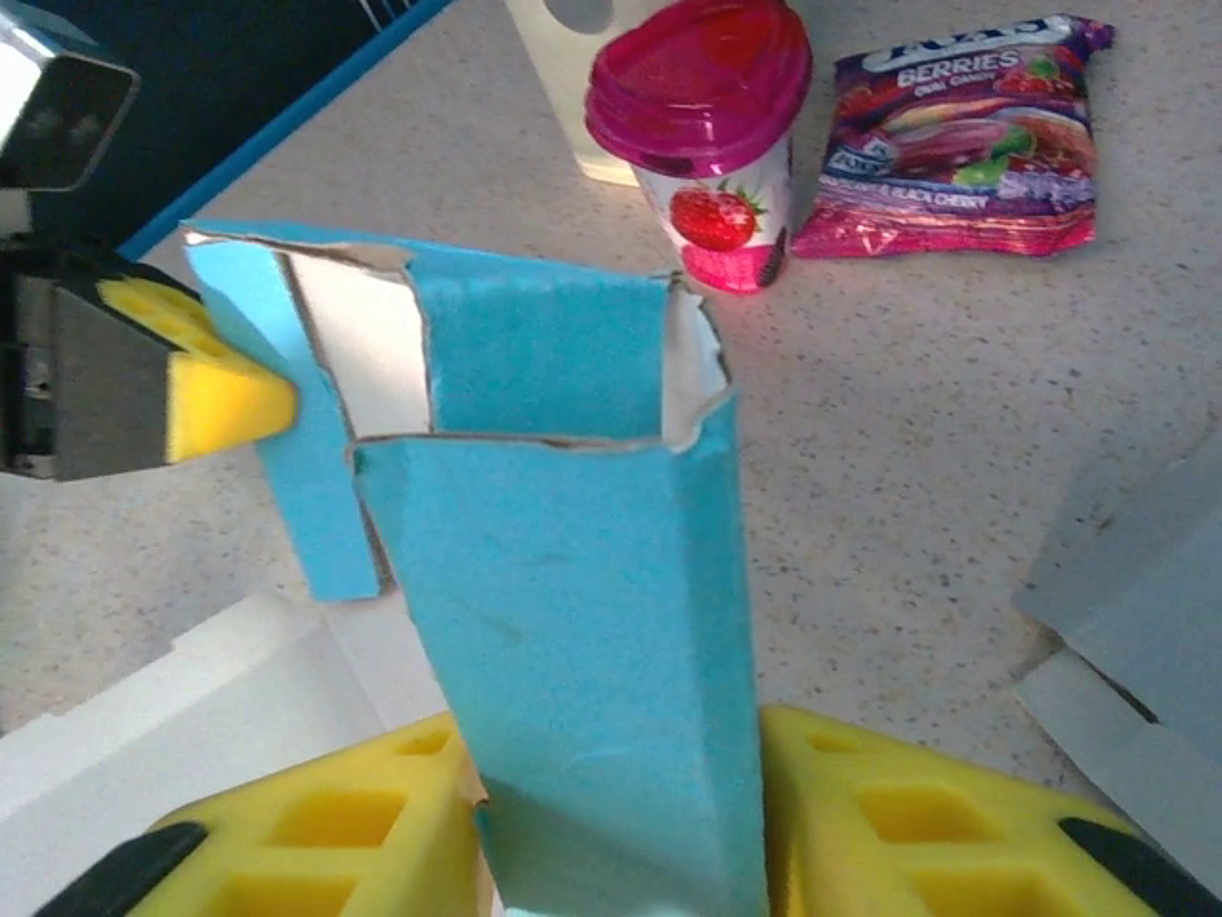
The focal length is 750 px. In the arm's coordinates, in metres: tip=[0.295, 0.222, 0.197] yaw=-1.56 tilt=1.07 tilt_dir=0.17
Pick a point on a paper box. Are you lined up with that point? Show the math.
Paper box: at (537, 409)
Where the gripper would land if lowered vertically: (625, 744)
Offset right in the image ≈ 0.007 m (measured parallel to the ground, though from here the point appears left of the landing spot)
Offset up in the image ≈ 0.015 m
Image right, in the arm's axes = (cos(yaw), sin(yaw)) = (cos(-1.56), sin(-1.56)) = (0.011, -1.000)
Image up, in the arm's axes = (-sin(yaw), cos(yaw)) = (1.000, 0.011)
Move = offset right * image right + offset up * image up = 0.007 * (0.011, -1.000) + 0.015 * (1.000, 0.011) = (0.015, -0.007) m
New position = tip + move = (0.295, 0.222) + (0.015, -0.007) = (0.310, 0.215) m
Length of the move = sqrt(0.015^2 + (-0.007)^2) = 0.017 m
Lined up (within 0.02 m)? 0.017 < 0.02, so yes
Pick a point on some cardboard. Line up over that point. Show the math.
Cardboard: at (1131, 698)
Where the gripper would land if lowered vertically: (625, 744)
Offset right in the image ≈ 0.111 m
Offset up in the image ≈ 0.043 m
Image right, in the arm's axes = (cos(yaw), sin(yaw)) = (cos(-1.56), sin(-1.56)) = (0.011, -1.000)
Image up, in the arm's axes = (-sin(yaw), cos(yaw)) = (1.000, 0.011)
Move = offset right * image right + offset up * image up = 0.111 * (0.011, -1.000) + 0.043 * (1.000, 0.011) = (0.044, -0.111) m
New position = tip + move = (0.295, 0.222) + (0.044, -0.111) = (0.339, 0.111) m
Length of the move = sqrt(0.044^2 + (-0.111)^2) = 0.119 m
Lined up to begin with (within 0.02 m)? 0.119 >= 0.02, so no
